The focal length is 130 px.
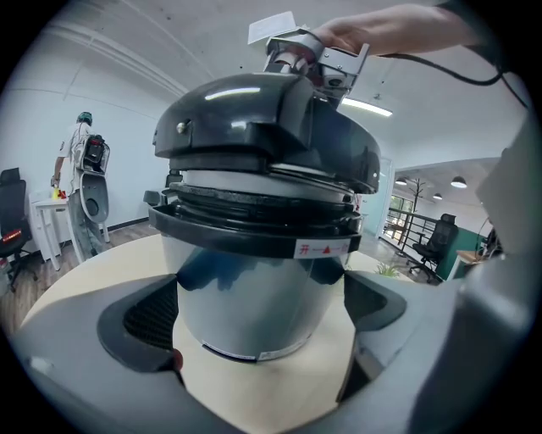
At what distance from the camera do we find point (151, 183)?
2.14 meters

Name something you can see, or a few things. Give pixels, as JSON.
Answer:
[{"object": "steel pot", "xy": [250, 292]}, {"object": "lid", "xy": [255, 119]}, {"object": "black collar", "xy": [255, 240]}]
